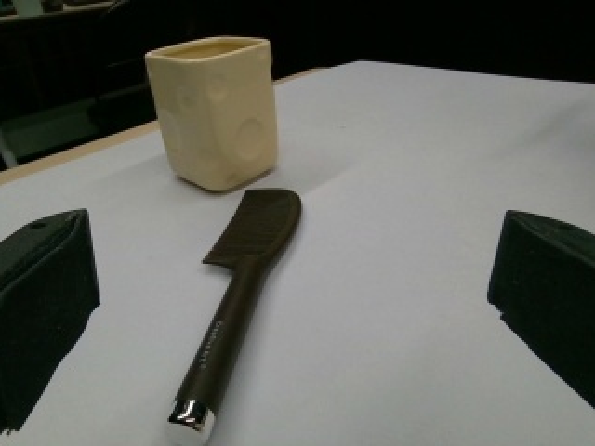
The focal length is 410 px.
1. At what distance from the camera does point x=60, y=171 appear?
0.390 m
2. Distance of point x=473, y=147 from the lens?
0.392 m
3. If you measured from the camera, would point x=158, y=77 or point x=155, y=157 be closer?
point x=158, y=77
4. From the camera's viewpoint, is point x=277, y=415 closer in than point x=266, y=175? (Y/N)
Y
5. Estimate the distance from the camera to point x=408, y=277.
0.242 m
6. Tell me how far it is between point x=158, y=77 and point x=155, y=157.
0.117 m
